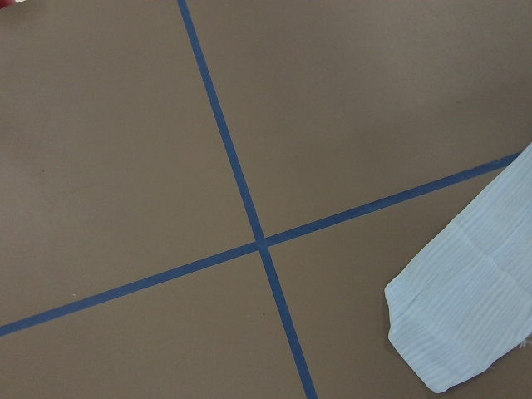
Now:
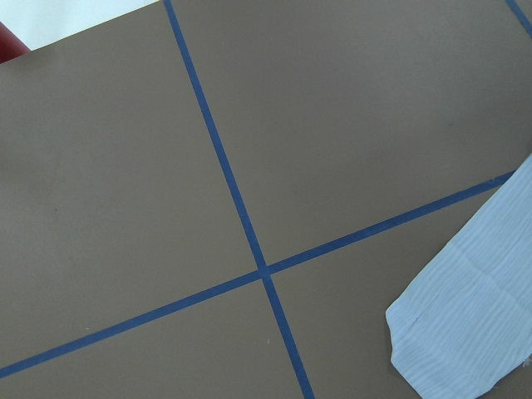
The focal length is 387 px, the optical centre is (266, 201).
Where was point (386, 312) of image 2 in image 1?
[385, 288]
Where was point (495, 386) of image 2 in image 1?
[492, 366]
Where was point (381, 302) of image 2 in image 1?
[381, 279]
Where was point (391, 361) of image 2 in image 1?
[389, 338]
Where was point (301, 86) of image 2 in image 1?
[307, 54]
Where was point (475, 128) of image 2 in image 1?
[483, 107]
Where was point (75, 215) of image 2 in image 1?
[64, 177]
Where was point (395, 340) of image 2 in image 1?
[393, 317]
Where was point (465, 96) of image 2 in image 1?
[475, 74]
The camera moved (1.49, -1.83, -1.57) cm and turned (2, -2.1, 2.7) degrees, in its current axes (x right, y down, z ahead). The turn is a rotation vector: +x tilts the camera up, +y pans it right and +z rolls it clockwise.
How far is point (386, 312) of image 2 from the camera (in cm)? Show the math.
Match in image 1: (385, 288)
Lens distortion: small
Corrected for the turn = (385, 288) rotated by (-2, 2.1, -2.7) degrees = (406, 297)
Parallax in x = 406 − 386 = 20 px
Pixels from centre = 406 − 266 = 140 px
Depth = (focal length × move right − pixels from centre × move ahead) / parallax = (387 × 1.49 − 140 × (-1.57)) / 20 = (576.63 − (-219.8)) / 20 = 796.43 / 20 = 39.8 cm
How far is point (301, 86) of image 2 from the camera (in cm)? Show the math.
Match in image 1: (307, 54)
Lens distortion: small
Corrected for the turn = (307, 54) rotated by (-2, 2.1, -2.7) degrees = (314, 67)
Parallax in y = 67 − 86 = -19 px
Pixels from centre = 67 − 201 = -134 px
Depth = (focal length × move down − pixels from centre × move ahead) / parallax = (387 × (-1.83) − (-134) × (-1.57)) / (-19) = (-708.21 − 210.38) / (-19) = -918.59 / (-19) = 48.3 cm
